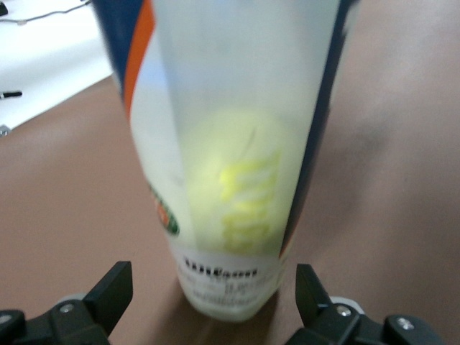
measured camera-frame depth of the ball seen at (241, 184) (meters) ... 0.10
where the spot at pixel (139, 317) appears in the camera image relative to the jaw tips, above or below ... below
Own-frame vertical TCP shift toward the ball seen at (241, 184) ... up
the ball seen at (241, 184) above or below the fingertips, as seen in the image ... above
